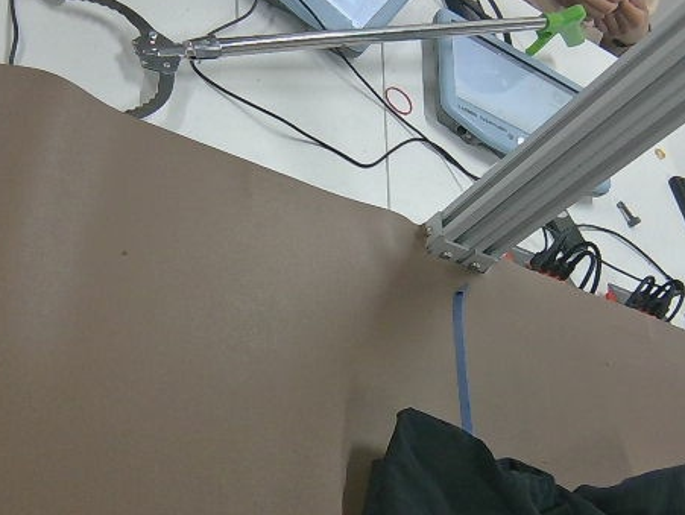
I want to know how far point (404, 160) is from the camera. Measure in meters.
0.846 meters.
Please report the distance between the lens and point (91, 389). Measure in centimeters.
40.6 centimeters.
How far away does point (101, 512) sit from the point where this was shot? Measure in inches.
14.8 inches.
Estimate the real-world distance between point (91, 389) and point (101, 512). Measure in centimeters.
6.9 centimeters.
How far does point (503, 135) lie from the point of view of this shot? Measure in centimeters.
93.6 centimeters.
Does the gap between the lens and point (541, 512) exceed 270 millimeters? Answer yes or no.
Yes.
